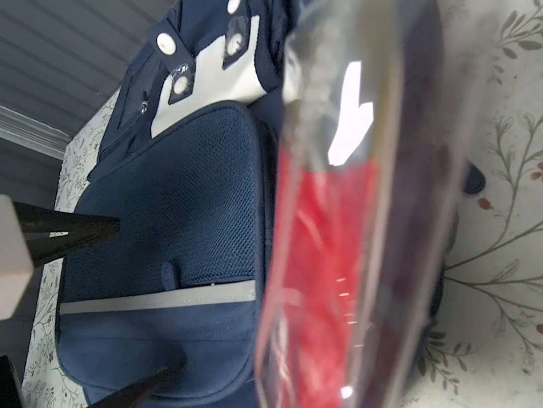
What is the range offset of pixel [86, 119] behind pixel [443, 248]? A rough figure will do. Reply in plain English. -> by 67cm
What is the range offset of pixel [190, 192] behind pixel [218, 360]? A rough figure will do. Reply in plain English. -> by 4cm
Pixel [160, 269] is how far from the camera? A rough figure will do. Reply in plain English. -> Roughly 22cm.
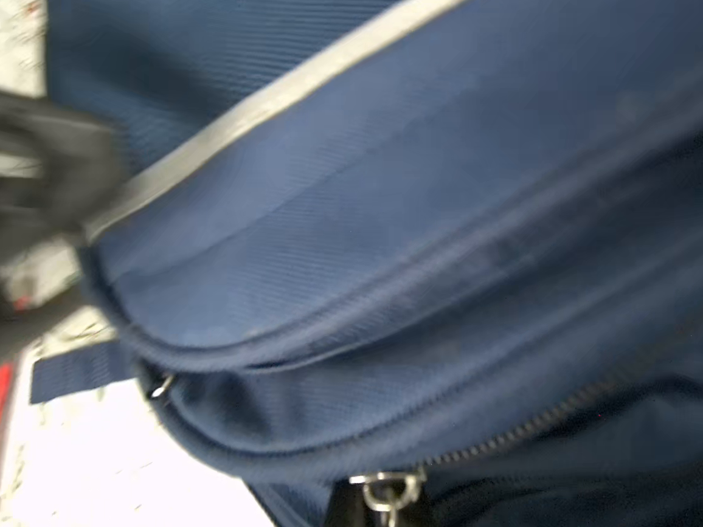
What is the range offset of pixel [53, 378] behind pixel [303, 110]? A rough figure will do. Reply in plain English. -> by 19cm
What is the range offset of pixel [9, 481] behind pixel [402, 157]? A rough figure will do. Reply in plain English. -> by 19cm
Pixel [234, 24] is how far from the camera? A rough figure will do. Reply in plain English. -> Roughly 10cm.
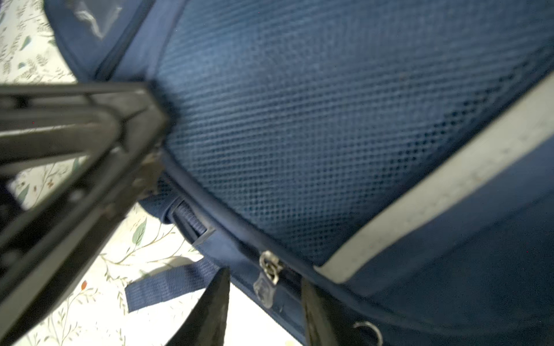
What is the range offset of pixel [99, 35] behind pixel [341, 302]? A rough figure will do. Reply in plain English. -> by 2cm
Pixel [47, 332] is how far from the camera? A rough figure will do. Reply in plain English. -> Roughly 23cm.
